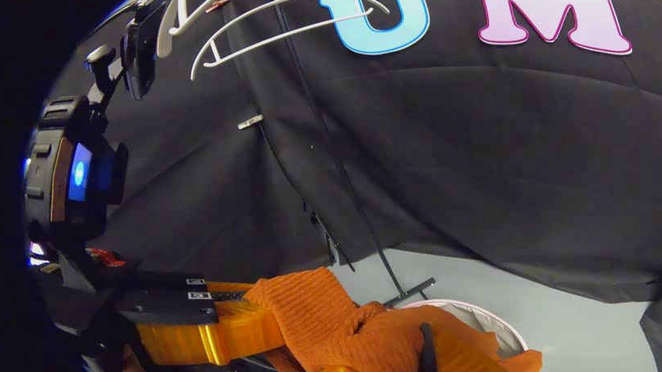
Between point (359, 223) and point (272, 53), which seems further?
point (359, 223)

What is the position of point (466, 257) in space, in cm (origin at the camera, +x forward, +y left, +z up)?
(102.2, -60.6, -37.1)

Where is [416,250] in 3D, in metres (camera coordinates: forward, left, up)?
(1.192, -0.416, -0.365)

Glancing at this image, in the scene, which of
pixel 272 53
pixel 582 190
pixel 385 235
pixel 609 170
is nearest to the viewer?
pixel 609 170

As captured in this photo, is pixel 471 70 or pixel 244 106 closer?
pixel 471 70

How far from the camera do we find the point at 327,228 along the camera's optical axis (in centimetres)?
137.0

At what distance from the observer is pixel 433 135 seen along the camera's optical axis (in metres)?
0.680

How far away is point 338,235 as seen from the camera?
1.399 m

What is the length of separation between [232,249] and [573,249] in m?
1.387

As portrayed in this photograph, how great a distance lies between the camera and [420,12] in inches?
18.71

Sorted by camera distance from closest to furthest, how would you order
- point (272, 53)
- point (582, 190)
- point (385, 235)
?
point (582, 190) < point (272, 53) < point (385, 235)

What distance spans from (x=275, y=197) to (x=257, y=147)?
0.291 m

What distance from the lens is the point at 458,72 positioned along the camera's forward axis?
51.8 cm

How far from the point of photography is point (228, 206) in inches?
41.96

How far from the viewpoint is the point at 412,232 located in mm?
1066

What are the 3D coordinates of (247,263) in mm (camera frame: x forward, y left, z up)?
(1234, 449, -426)

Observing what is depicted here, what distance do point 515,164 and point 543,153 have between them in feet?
0.289

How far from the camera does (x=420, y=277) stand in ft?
3.617

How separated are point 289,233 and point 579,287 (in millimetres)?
1403

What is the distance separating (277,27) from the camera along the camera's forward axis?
0.759m

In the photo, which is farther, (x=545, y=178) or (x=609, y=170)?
(x=545, y=178)

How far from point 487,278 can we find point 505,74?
94.3 centimetres

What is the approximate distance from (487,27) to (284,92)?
763 millimetres
